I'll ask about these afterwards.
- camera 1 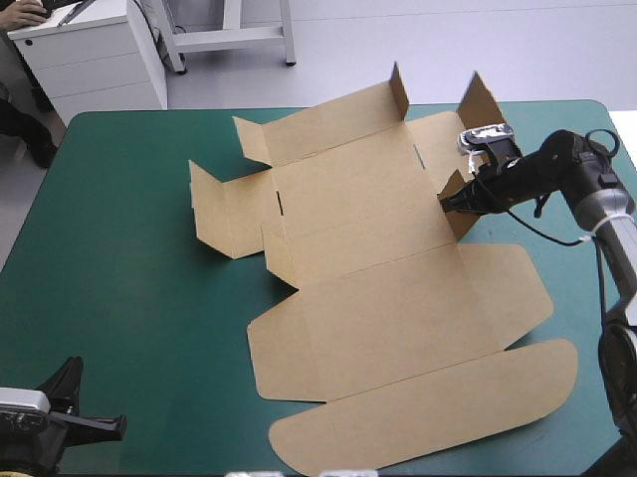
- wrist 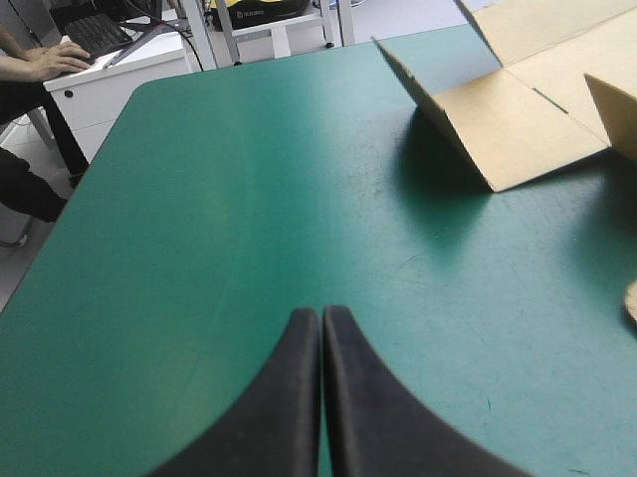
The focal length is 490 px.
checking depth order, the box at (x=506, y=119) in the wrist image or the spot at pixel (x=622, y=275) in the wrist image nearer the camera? spot at pixel (x=622, y=275) in the wrist image
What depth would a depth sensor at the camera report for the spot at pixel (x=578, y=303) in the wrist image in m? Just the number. 0.321
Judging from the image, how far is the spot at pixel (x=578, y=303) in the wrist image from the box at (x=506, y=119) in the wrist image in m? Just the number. 0.244
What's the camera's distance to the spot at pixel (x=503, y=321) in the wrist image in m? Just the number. 0.319
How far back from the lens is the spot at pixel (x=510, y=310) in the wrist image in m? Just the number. 0.325
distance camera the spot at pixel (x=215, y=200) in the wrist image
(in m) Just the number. 0.483
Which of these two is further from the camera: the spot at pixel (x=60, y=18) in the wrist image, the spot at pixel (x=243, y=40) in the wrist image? spot at pixel (x=243, y=40) in the wrist image
